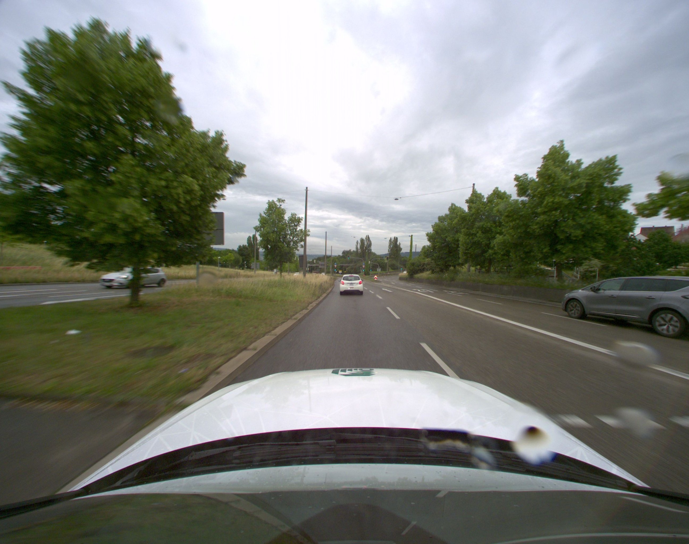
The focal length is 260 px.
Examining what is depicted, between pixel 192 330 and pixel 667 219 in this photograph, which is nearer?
pixel 192 330

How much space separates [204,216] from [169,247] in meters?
1.40

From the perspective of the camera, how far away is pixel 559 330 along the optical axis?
22.9ft

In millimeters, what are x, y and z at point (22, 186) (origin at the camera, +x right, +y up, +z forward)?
(-8524, 2151, 6725)

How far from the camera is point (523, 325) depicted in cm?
764

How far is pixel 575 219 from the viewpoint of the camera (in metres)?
14.7

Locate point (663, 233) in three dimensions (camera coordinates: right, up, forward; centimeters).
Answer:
(6956, 799, 5700)

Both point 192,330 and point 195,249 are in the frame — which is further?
point 195,249

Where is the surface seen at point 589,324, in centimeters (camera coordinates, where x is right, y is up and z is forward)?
(785, -174, 844)

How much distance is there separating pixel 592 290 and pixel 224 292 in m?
15.2

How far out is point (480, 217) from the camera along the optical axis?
2504 cm

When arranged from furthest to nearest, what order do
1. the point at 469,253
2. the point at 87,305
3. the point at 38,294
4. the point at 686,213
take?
the point at 469,253 > the point at 38,294 > the point at 686,213 > the point at 87,305

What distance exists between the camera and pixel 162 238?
7.24 m

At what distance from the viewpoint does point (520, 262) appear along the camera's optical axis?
19.3 meters

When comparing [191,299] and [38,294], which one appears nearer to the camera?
[191,299]

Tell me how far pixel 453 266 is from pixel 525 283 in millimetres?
19521

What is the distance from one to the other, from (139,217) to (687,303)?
13699 mm

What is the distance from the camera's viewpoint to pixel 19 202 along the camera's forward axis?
6.14 metres

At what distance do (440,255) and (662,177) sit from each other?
26.7m

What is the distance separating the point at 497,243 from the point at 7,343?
74.9ft

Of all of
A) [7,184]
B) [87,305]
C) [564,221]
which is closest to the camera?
[7,184]

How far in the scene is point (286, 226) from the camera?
82.9ft

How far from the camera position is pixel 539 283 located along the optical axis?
1698 cm
